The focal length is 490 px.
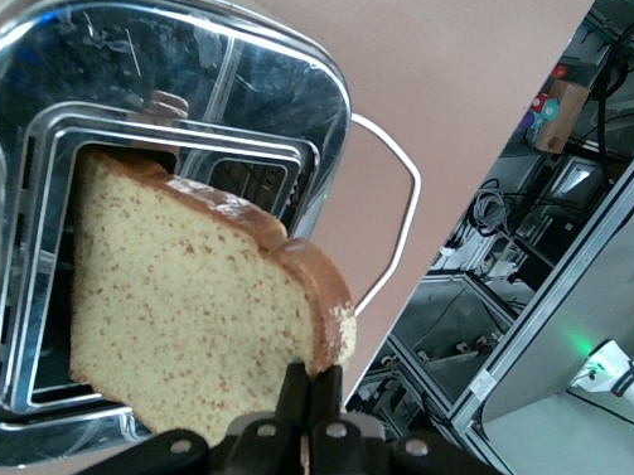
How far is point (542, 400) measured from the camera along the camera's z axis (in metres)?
1.561

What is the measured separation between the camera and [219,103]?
19.0 centimetres

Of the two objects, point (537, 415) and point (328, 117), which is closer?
point (328, 117)

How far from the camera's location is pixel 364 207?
0.552 meters

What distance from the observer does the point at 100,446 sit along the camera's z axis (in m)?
0.277

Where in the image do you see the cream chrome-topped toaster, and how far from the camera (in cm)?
(131,139), 18.1 cm

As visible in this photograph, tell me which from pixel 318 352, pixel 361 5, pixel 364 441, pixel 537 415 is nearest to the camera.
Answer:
pixel 364 441

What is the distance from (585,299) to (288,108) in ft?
4.002

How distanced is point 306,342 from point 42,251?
0.377ft

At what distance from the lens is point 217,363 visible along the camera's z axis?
0.565ft

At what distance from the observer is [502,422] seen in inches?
56.14

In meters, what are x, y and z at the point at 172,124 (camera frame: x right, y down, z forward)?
(-0.054, -0.043, 0.185)

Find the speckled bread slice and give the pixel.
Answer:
[188,303]

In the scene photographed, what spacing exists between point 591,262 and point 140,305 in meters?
1.109

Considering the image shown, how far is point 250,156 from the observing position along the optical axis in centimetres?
21.2

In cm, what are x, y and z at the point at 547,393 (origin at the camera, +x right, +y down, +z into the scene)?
(75.2, 51.0, 155.9)

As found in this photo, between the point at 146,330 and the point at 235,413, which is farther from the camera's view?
the point at 146,330

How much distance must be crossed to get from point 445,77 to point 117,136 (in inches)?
15.79

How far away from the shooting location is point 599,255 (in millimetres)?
1057
